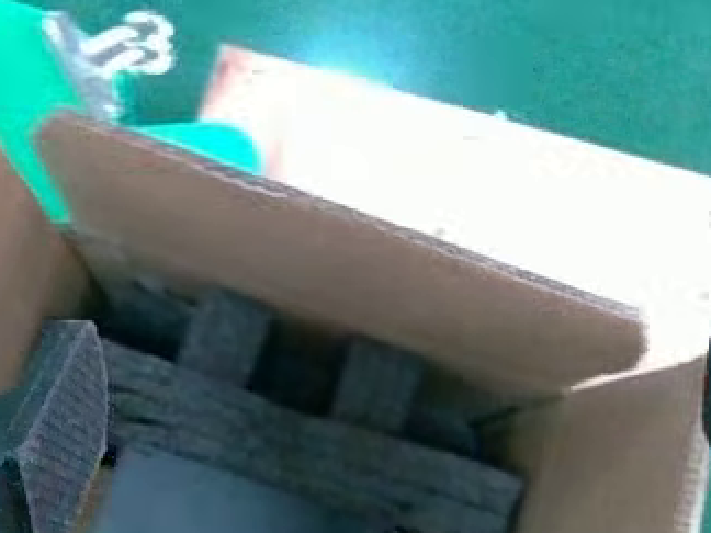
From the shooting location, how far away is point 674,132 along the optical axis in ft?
1.961

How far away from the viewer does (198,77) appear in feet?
1.879

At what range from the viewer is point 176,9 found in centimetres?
57.8

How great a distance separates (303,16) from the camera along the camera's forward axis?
0.586 m

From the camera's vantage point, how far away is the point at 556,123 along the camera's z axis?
0.591 m

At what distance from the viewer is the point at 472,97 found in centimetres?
58.8

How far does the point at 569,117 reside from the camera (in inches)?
23.32

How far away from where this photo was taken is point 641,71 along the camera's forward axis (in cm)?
60.2

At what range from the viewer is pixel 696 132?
1.966 ft
